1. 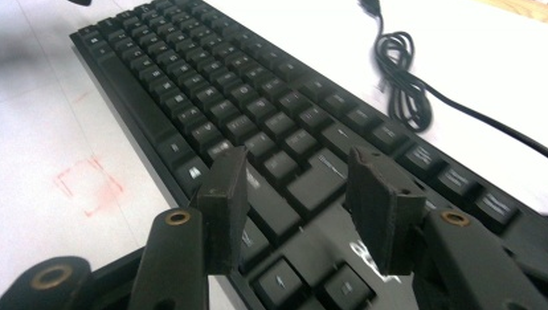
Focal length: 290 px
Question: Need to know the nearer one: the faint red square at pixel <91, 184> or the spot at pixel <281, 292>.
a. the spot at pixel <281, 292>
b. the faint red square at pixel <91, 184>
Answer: a. the spot at pixel <281, 292>

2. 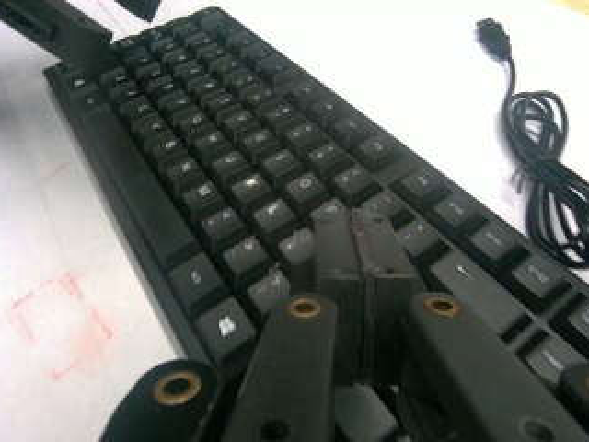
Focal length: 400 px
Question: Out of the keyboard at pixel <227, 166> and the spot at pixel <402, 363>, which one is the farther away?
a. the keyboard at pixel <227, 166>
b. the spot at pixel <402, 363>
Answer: a. the keyboard at pixel <227, 166>

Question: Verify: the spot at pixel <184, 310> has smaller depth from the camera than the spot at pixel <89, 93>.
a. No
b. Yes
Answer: b. Yes

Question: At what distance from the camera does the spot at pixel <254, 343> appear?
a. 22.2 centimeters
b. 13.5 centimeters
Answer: b. 13.5 centimeters

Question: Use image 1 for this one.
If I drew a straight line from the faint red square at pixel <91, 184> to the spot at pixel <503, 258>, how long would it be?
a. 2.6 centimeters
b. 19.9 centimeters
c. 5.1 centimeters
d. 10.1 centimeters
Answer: b. 19.9 centimeters

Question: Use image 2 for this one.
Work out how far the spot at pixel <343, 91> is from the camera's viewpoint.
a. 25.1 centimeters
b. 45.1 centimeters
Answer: a. 25.1 centimeters

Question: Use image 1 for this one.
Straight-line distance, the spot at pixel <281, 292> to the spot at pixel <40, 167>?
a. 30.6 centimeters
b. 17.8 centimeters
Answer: b. 17.8 centimeters

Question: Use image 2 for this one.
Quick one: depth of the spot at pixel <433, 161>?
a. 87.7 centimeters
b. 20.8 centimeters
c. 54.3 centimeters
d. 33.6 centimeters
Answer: b. 20.8 centimeters

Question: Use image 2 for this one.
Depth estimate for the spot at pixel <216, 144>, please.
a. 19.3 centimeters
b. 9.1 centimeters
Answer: a. 19.3 centimeters

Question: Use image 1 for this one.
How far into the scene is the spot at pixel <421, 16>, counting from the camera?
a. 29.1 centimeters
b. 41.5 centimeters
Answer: a. 29.1 centimeters

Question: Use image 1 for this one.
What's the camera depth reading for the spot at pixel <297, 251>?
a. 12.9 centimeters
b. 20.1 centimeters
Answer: a. 12.9 centimeters

